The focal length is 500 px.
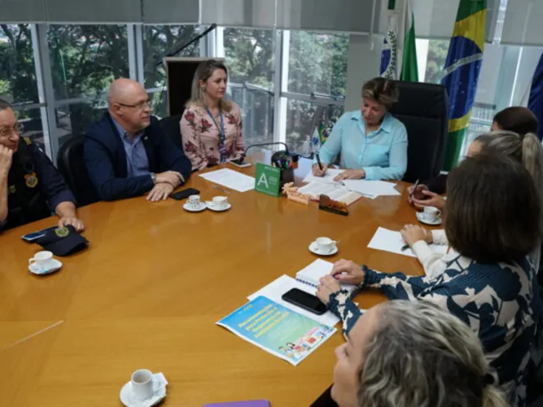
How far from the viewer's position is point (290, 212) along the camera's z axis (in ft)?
7.12

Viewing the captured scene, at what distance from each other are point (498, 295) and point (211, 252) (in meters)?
0.95

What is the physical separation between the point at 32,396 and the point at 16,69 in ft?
10.3

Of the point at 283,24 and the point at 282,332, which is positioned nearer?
the point at 282,332

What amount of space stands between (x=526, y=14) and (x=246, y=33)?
244 centimetres

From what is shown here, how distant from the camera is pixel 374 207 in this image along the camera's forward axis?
227 centimetres

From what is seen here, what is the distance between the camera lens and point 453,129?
3517 millimetres

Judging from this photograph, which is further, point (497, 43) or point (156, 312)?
point (497, 43)

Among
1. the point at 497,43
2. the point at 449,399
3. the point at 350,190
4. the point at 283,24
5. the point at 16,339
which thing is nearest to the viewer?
the point at 449,399

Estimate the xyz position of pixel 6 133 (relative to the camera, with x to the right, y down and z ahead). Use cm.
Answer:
(-108, -28, 199)

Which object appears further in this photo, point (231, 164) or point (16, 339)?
point (231, 164)

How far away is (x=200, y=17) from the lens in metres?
4.45

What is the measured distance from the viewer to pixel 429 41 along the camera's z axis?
377 centimetres

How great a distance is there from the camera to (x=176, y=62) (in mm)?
3722

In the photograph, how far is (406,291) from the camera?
1502mm

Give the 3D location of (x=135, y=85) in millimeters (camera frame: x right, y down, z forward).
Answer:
(-678, -591, 2464)

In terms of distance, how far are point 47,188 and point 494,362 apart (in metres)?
1.84

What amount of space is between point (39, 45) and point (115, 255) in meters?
2.61

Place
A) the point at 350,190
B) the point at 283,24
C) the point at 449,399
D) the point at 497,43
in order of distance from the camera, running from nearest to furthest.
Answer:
the point at 449,399 → the point at 350,190 → the point at 497,43 → the point at 283,24

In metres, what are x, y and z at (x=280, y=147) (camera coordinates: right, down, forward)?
(0.09, -0.55, 4.93)

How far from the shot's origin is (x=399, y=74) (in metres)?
3.64

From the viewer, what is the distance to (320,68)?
4442 millimetres

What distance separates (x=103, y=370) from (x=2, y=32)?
123 inches
